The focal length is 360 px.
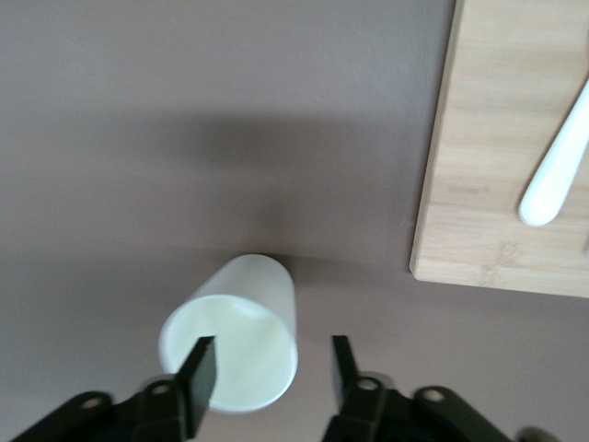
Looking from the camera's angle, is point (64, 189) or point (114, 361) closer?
point (64, 189)

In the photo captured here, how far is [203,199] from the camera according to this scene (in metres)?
0.251

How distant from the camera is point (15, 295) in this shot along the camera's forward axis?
28.9 cm

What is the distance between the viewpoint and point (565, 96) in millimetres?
201

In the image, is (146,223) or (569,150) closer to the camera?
(569,150)

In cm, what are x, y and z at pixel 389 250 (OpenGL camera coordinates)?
(6.6, -1.9, -25.1)

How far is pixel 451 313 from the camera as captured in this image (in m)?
0.262

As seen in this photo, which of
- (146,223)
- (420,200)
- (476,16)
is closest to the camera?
(476,16)

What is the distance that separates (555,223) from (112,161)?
0.297 meters

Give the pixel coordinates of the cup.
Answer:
(235, 342)

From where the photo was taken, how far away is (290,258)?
0.851ft

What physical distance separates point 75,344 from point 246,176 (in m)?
0.212

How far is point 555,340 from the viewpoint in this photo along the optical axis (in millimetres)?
261

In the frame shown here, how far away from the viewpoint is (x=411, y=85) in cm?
21.7

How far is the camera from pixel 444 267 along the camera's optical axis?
0.783ft

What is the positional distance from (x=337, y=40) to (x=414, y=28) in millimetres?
46

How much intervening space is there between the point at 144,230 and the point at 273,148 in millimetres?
114

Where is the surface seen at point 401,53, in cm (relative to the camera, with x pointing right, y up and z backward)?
(6.3, 10.1, -21.3)
